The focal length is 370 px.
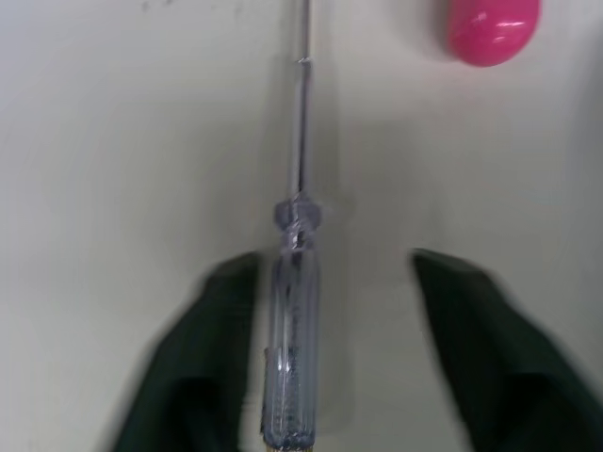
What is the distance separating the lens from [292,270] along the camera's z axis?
9.9 centimetres

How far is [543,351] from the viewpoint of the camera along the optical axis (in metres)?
0.06

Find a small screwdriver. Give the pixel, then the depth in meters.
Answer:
(294, 358), 0.096 meters

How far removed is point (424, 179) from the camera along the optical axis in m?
0.11

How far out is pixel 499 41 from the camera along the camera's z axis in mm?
95

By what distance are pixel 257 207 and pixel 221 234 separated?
12 mm

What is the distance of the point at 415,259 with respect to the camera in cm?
9.7

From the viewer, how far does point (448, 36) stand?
0.334 feet

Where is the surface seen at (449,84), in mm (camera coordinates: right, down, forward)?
(43, -42, 107)

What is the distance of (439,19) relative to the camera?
0.11 m

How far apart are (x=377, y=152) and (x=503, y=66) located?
0.04 metres

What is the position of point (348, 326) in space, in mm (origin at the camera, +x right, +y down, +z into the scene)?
(12, 26, 99)

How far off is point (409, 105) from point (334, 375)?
78 millimetres

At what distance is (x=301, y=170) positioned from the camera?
3.99 inches
